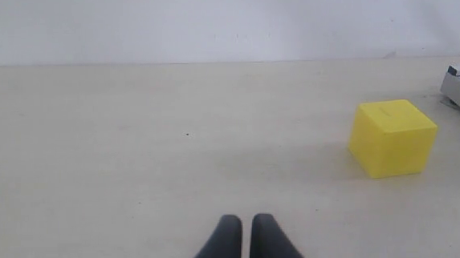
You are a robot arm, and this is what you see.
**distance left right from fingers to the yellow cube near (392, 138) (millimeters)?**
Right by 141 mm

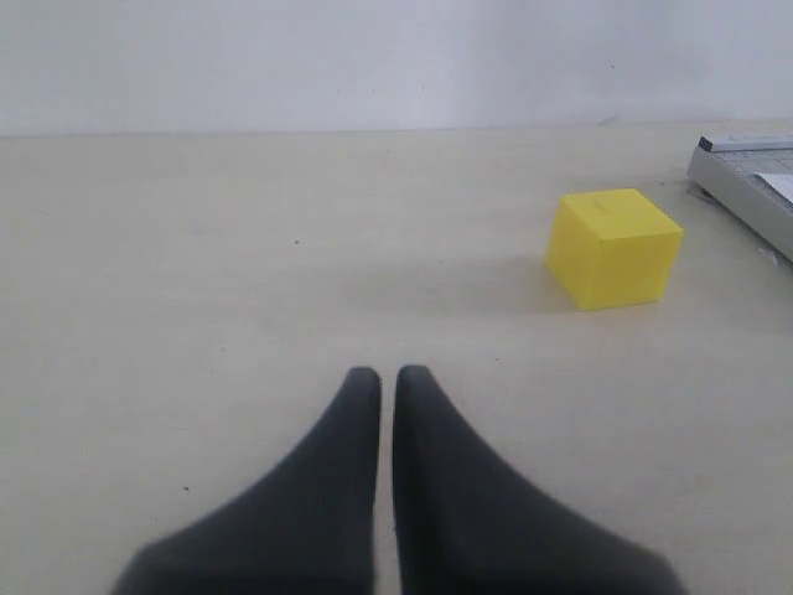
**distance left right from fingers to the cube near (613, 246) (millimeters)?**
Right by 140 mm

